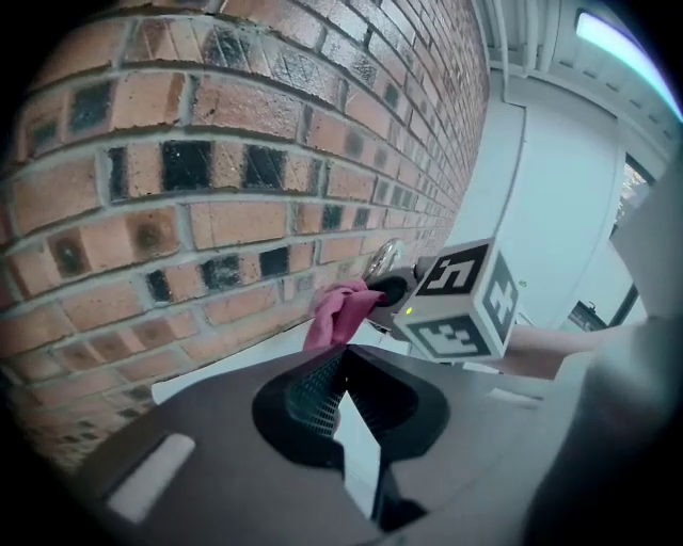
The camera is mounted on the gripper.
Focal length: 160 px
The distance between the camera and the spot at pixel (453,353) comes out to 9.9 centimeters.
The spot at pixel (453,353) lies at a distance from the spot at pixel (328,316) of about 13.0 centimeters.
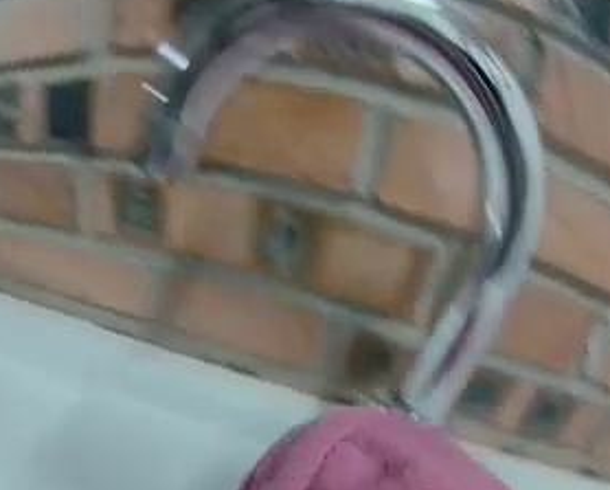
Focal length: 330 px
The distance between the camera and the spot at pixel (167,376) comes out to 21.8 centimeters.
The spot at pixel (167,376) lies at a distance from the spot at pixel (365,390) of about 14.8 centimeters.
